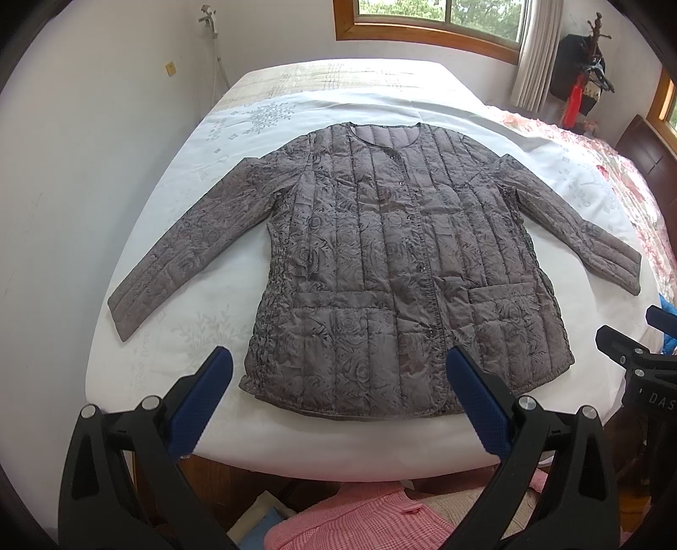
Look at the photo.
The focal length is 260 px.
[INFO] the spot at pixel [264, 436] depth value: 23.9 centimetres.
[INFO] depth reading for the grey-brown quilted jacket at [381, 262]: 29.3 centimetres.
[INFO] d_depth(the spot at pixel [192, 240], the spot at pixel [169, 408]): 29.1 centimetres.
[INFO] camera depth of the white bed sheet at [175, 192]: 45.4 centimetres.
[INFO] distance camera to the spot at pixel [428, 189]: 34.2 centimetres.
[INFO] lens-to-spot at pixel [426, 149] distance: 39.5 centimetres.
